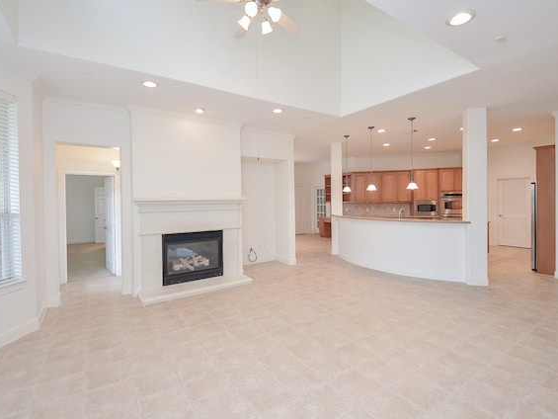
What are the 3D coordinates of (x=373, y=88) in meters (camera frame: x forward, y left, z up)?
(4.46, -1.51, 1.92)

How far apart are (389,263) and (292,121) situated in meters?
3.27

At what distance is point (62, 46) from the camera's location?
291 centimetres

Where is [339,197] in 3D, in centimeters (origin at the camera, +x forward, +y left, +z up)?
(748, -161, 32)

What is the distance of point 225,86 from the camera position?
12.6 ft

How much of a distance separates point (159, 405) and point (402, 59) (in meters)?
4.82

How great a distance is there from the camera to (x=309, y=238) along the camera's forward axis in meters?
10.3

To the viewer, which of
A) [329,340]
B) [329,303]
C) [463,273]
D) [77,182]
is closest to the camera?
[329,340]

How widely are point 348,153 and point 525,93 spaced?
5.35 meters

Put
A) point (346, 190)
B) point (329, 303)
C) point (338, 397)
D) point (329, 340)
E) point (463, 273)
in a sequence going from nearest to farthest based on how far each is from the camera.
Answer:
point (338, 397), point (329, 340), point (329, 303), point (463, 273), point (346, 190)

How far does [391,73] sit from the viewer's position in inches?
165

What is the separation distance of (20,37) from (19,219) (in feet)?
5.94

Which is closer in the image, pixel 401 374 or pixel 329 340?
pixel 401 374

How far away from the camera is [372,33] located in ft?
14.7

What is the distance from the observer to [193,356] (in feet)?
8.59

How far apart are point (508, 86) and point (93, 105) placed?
5756 mm

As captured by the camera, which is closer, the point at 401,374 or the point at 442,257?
the point at 401,374

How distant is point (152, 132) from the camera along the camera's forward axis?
450cm

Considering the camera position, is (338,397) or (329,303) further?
(329,303)

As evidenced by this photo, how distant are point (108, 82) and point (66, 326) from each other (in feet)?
9.59

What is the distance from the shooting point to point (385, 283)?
4700mm

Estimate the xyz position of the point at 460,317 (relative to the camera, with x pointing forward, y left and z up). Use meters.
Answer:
(3.27, -2.14, -1.27)

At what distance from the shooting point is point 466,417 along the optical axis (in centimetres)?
177
